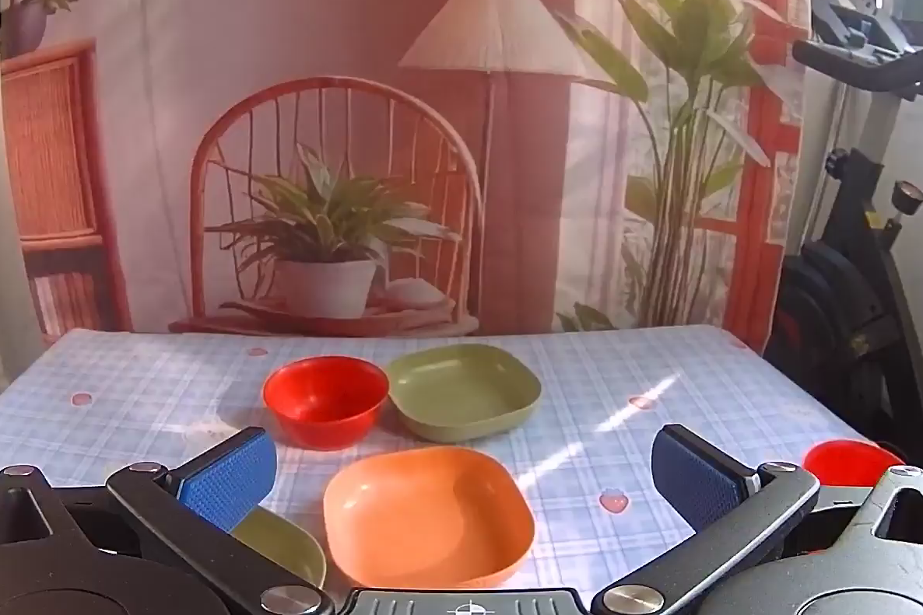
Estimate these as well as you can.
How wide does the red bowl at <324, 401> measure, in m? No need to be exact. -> I'd say 0.11 meters.
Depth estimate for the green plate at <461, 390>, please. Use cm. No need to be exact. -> Estimated at 61 centimeters.
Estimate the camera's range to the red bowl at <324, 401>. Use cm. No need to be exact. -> About 56 centimeters.
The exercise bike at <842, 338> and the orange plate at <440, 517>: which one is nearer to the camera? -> That would be the orange plate.
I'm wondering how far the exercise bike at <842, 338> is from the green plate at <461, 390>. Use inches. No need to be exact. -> It comes to 26 inches.
